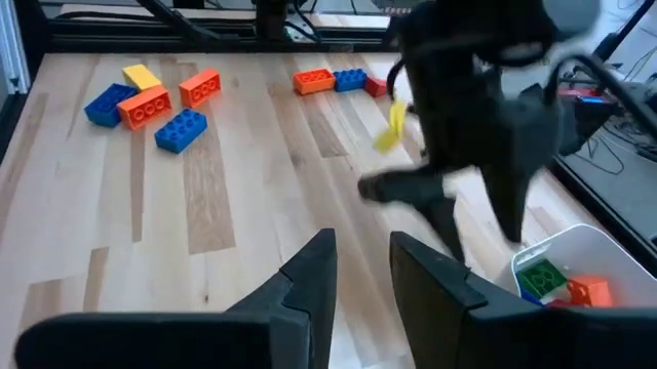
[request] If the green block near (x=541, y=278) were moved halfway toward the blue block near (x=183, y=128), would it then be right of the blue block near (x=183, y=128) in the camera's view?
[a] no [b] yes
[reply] b
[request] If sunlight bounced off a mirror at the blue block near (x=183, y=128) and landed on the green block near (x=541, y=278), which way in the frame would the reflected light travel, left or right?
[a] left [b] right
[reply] b
